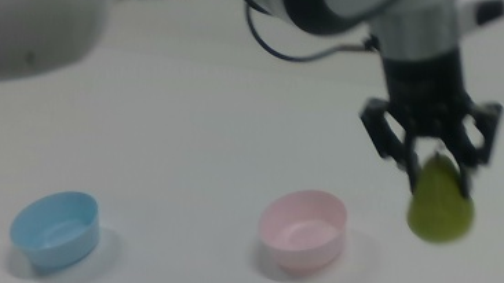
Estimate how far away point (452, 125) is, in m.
0.79
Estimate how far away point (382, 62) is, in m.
0.77
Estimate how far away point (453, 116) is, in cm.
78.7
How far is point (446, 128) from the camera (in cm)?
78.9
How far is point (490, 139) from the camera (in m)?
0.79
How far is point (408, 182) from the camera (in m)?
0.86
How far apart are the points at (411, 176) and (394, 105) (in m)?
0.09
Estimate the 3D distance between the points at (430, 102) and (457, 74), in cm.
3.6
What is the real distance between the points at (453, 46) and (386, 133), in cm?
13.8
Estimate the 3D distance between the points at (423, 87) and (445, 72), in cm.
2.4
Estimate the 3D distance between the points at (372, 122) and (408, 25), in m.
0.14
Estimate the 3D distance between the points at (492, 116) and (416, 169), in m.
0.12
